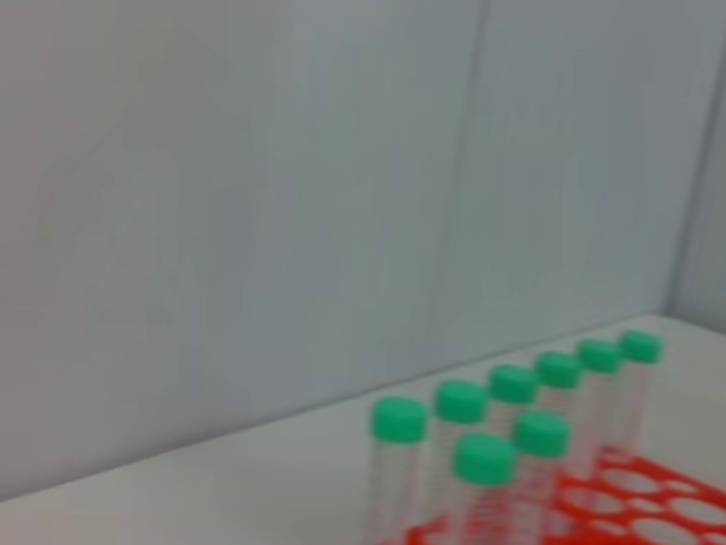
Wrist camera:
Depth comparison between the point at [236, 452] and the point at [557, 211]: which is farther?
the point at [557, 211]

The point at [511, 390] and the point at [526, 323]: which of them is farther from the lens?
the point at [526, 323]

Next, the distance between the point at [77, 529] and the point at [398, 361]. Answer in cm.
28.4 cm

Give the 3D distance separating the point at [557, 211] and the point at [236, 452]. Answer in cm.
34.7 cm

Guess how far the point at [398, 361] is from the lens. Answer in cm.
70.7 cm

What distance separates the point at [77, 529] from the camera? Answer in cm.
47.9 cm

Please report the distance between the lens and the point at [711, 340]. Answer in cm.
94.5 cm

